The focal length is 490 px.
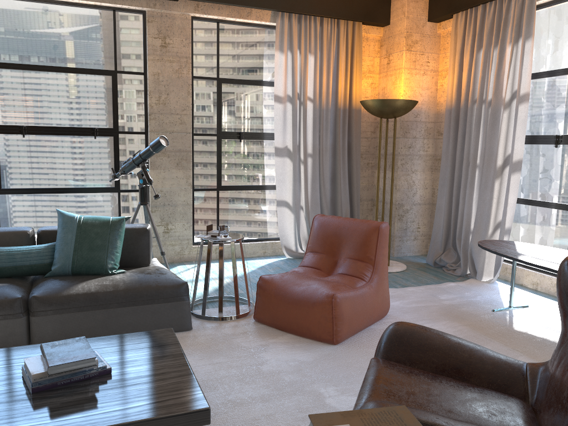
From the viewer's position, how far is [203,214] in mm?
5691

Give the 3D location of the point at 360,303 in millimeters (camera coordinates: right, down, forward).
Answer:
(541, 643, 3490)

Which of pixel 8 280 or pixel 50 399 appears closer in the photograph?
pixel 50 399

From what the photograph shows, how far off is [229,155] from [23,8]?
8.16 feet

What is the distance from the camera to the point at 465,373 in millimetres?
2013

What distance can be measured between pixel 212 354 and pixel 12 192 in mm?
3094

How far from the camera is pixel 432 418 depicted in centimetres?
147

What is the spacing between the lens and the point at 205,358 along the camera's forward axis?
3.06 meters

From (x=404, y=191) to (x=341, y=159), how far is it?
0.85 meters

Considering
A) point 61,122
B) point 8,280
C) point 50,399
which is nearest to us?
point 50,399

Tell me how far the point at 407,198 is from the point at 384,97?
1288 millimetres

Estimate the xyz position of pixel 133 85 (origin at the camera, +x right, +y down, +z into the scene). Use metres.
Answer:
(-1.59, -1.35, 5.22)

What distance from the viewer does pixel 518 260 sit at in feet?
11.9

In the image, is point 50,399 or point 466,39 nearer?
point 50,399

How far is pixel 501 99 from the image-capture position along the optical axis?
15.8ft

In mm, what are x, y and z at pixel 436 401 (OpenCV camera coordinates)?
(553, 682, 1780)

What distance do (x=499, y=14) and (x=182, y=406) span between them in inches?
186

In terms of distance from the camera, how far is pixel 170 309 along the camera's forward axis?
3.45m

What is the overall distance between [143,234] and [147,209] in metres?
0.92

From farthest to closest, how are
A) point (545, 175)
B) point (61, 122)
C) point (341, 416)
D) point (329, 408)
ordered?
point (61, 122)
point (545, 175)
point (329, 408)
point (341, 416)

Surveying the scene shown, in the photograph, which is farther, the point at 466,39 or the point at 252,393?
the point at 466,39

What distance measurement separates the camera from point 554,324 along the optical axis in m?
3.80

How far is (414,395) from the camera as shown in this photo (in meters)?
1.81
